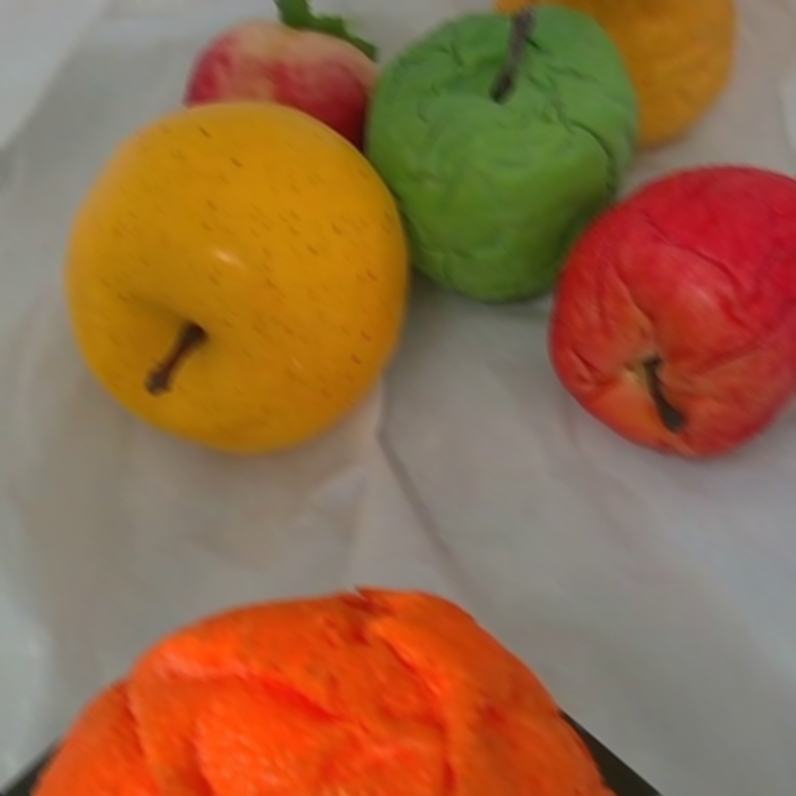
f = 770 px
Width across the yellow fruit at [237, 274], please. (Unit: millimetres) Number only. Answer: 74
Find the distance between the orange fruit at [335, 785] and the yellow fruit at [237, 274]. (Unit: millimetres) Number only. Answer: 113
